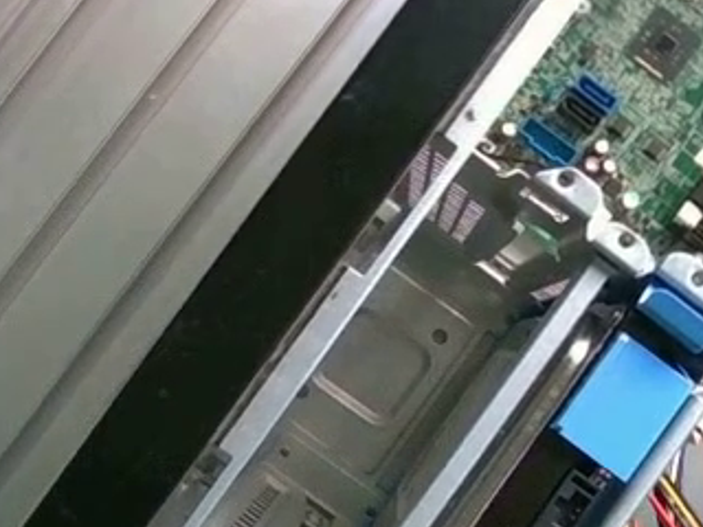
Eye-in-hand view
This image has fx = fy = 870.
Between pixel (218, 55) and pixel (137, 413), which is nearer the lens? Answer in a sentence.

Pixel (137, 413) is nearer.

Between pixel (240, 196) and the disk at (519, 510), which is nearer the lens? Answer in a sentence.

The disk at (519, 510) is nearer.

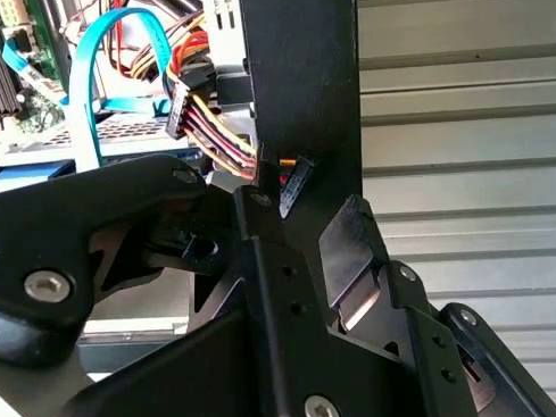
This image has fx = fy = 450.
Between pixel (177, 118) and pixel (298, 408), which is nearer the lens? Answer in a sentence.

Pixel (298, 408) is nearer.

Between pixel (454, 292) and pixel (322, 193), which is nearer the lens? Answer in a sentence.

Pixel (322, 193) is nearer.

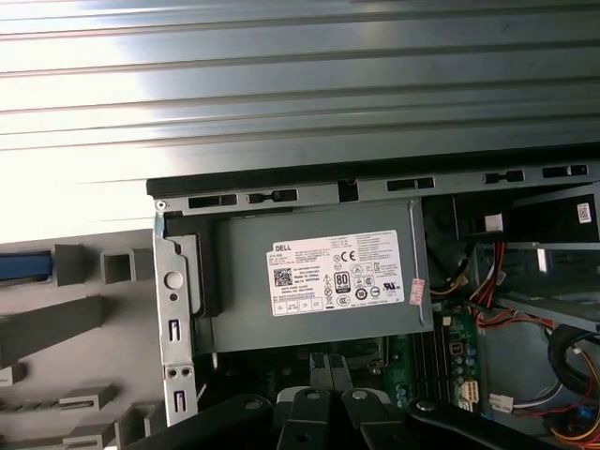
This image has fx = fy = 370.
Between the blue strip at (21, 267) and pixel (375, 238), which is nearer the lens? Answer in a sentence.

Pixel (375, 238) is nearer.

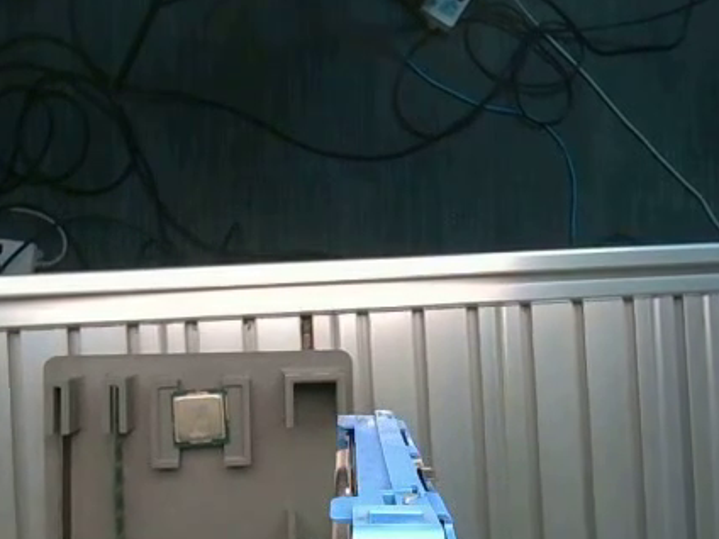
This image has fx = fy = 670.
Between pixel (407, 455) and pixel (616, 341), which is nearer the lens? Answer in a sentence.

Pixel (407, 455) is nearer.

